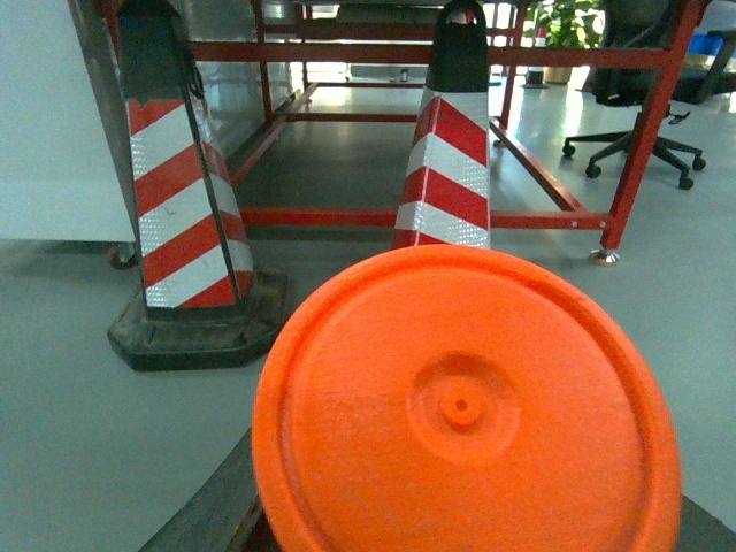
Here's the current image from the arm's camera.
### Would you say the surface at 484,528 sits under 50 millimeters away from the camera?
No

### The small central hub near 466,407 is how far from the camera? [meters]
0.065 meters

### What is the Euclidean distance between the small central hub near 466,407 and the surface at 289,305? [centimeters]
111.5 centimeters

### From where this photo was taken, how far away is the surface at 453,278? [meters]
0.065 meters

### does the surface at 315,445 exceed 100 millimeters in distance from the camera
No

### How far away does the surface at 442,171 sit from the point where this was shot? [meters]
0.899 meters

